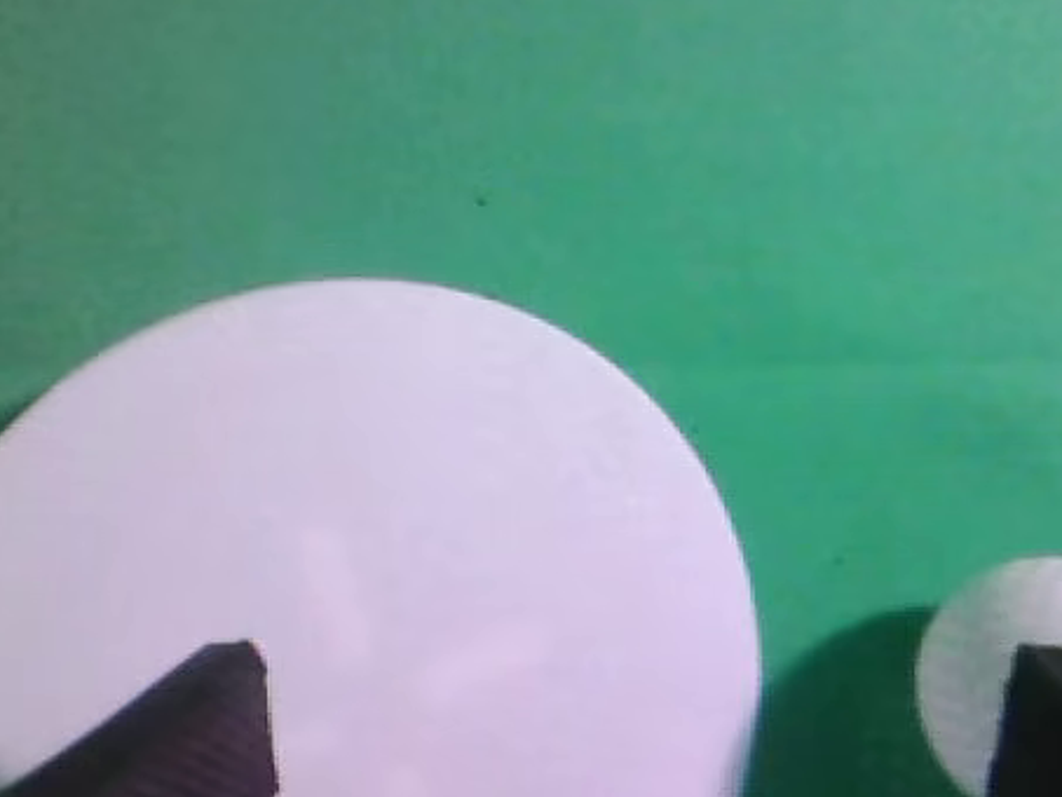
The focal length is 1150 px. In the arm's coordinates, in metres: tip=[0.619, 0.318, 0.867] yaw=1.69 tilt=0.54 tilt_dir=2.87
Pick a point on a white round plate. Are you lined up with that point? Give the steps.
White round plate: pixel (385, 481)
Spot straight below the gripper: (559, 683)
Error right in the image ≈ -0.027 m
Error up in the image ≈ 0.029 m
Image right, in the arm's axes = (cos(yaw), sin(yaw)) = (cos(1.69), sin(1.69)) = (-0.119, 0.993)
Image up, in the arm's axes = (-sin(yaw), cos(yaw)) = (-0.993, -0.119)
Move = error right × image right + error up × image up = -0.027 × (-0.119, 0.993) + 0.029 × (-0.993, -0.119) = (-0.026, -0.030) m
Goal = tip + move = (0.619, 0.318) + (-0.026, -0.030) = (0.593, 0.288) m
Distance to move = √((-0.026)² + (-0.030)²) = 0.040 m
Lined up (within 0.02 m)? 0.040 ≥ 0.02, so no
